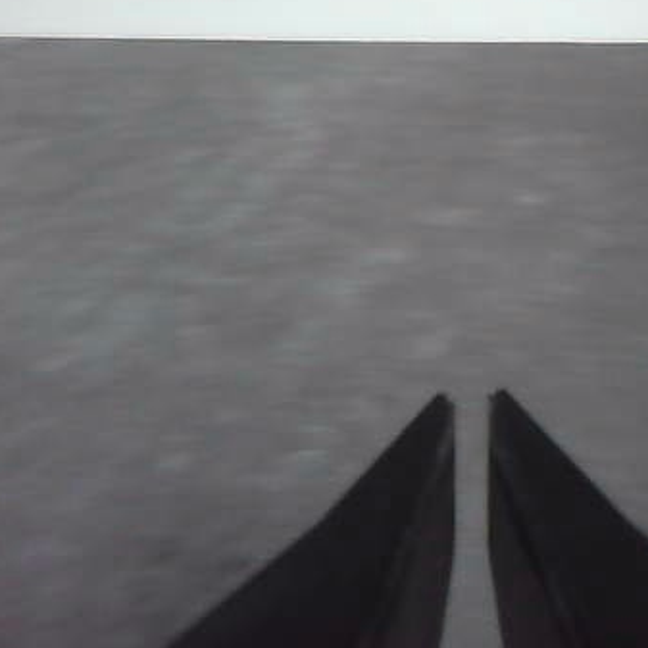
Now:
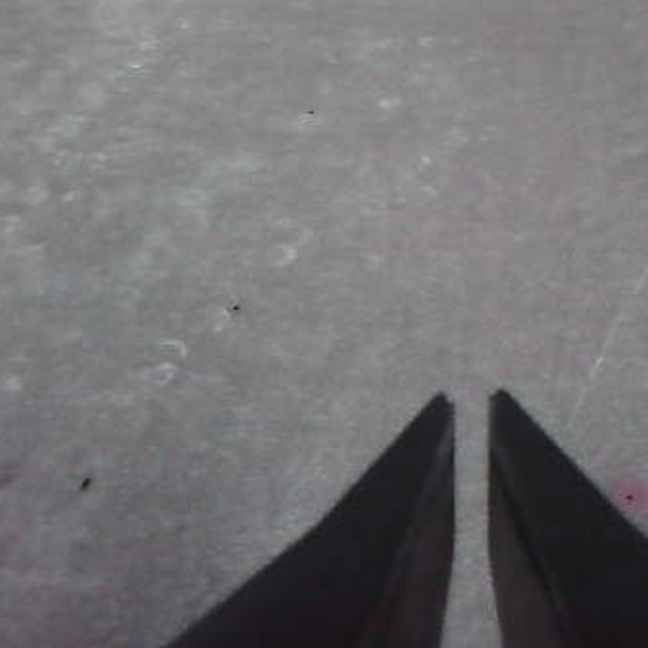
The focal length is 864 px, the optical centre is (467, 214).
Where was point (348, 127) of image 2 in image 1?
[491, 221]
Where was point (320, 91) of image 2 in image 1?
[465, 184]
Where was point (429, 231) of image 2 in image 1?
[566, 329]
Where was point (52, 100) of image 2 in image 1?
[225, 185]
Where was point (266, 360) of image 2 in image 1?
hidden
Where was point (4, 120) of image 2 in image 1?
[182, 202]
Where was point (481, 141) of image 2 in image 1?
[620, 240]
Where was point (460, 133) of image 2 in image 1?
[599, 231]
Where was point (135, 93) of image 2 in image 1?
[297, 180]
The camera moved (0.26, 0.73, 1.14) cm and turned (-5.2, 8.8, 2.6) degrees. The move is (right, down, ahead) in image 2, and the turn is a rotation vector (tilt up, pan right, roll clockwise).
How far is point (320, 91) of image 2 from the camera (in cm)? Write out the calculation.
Same point in image 1: (465, 184)
Lens distortion: small
Without the rotation = (465, 184) rotated by (5.2, -8.8, -2.6) degrees = (327, 107)
Shift in y = 107 - 91 = 16 px
Pixels from centre = 107 - 214 = -107 px
Depth = (focal length * move down - pixels from centre * move ahead) / shift = (864 * 0.73 - (-107) * 1.14) / 16 = (630.72 - (-121.98)) / 16 = 752.7 / 16 = 47.0 cm
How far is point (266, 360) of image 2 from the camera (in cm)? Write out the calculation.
Same point in image 1: hidden, so can't triangulate
Depth by eye ≈ 30.0 cm
